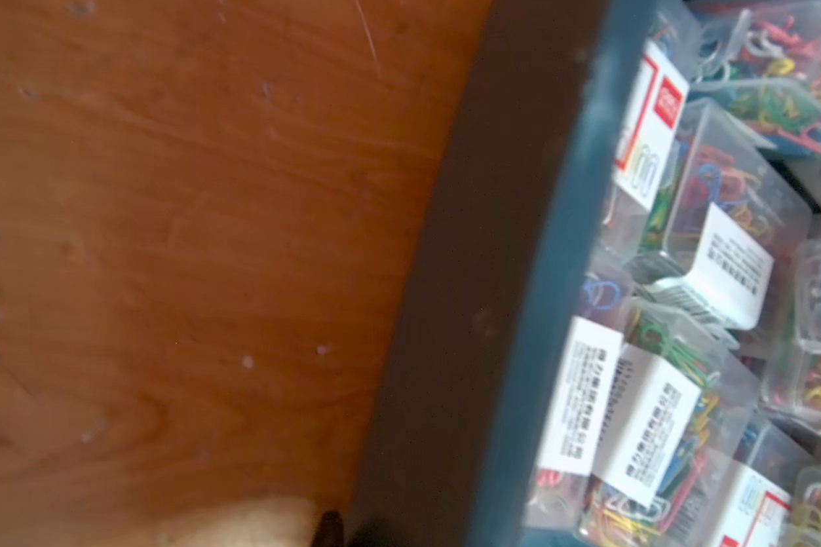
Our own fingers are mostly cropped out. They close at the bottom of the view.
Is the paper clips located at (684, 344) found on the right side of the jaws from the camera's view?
Yes
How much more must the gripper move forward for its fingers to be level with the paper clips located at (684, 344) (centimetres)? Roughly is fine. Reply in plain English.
Moving straight along its axis, the tool tip reaches the level of the paper clips located at (684, 344) after 5 centimetres.
